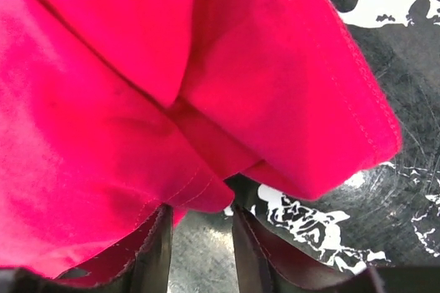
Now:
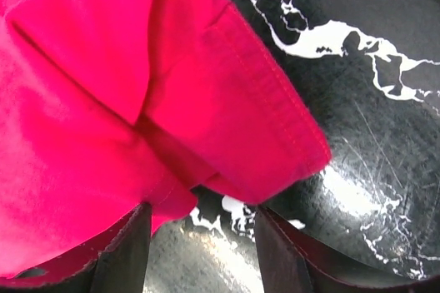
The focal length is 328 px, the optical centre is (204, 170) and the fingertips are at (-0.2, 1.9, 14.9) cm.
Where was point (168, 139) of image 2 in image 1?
[205, 123]
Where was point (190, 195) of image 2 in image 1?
[226, 187]
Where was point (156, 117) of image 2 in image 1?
[195, 99]
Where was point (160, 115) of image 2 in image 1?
[201, 97]
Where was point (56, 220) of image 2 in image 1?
[74, 217]
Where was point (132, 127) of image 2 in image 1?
[165, 111]
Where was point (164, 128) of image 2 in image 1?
[205, 110]
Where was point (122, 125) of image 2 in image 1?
[154, 108]
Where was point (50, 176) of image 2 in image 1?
[67, 172]
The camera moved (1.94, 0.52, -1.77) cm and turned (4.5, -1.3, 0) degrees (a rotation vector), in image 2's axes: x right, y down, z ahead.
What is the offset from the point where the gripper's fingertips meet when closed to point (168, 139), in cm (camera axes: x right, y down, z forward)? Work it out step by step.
Match in image 1: (205, 123)
Lens distortion: small
Without the rotation = (205, 123) rotated by (-4.5, 1.3, 0) degrees = (212, 149)
Disparity in x = 212 - 168 = 44 px
Pixels from centre = 212 - 204 = 8 px
Depth = (focal length * move right - pixels from centre * move ahead) / disparity = (328 * 1.94 - 8 * (-1.77)) / 44 = (636.32 - (-14.16)) / 44 = 650.48 / 44 = 14.8 cm
Right of the camera = (x - centre x) * depth / focal length = (168 - 204) * 14.8 / 328 = -1.6 cm
Down from the camera = (y - centre y) * depth / focal length = (139 - 170) * 14.8 / 328 = -1.4 cm
From the fingertips = (right, down, depth) - fingertips = (-1.6, -1.4, 14.8) - (-0.2, 1.9, 14.9) = (-1.4, -3.3, -0.1) cm
Between the fingers? no
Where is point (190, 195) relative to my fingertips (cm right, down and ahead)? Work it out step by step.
Match in image 1: (226, 187)
Lens distortion: small
Without the rotation = (226, 187) rotated by (-4.5, 1.3, 0) degrees = (234, 213)
Disparity in x = 234 - 190 = 44 px
Pixels from centre = 234 - 204 = 30 px
Depth = (focal length * move right - pixels from centre * move ahead) / disparity = (328 * 1.94 - 30 * (-1.77)) / 44 = (636.32 - (-53.1)) / 44 = 689.42 / 44 = 15.7 cm
Right of the camera = (x - centre x) * depth / focal length = (190 - 204) * 15.7 / 328 = -0.7 cm
Down from the camera = (y - centre y) * depth / focal length = (195 - 170) * 15.7 / 328 = 1.2 cm
From the fingertips = (right, down, depth) - fingertips = (-0.7, 1.2, 15.7) - (-0.2, 1.9, 14.9) = (-0.5, -0.7, 0.8) cm
Between the fingers? maybe
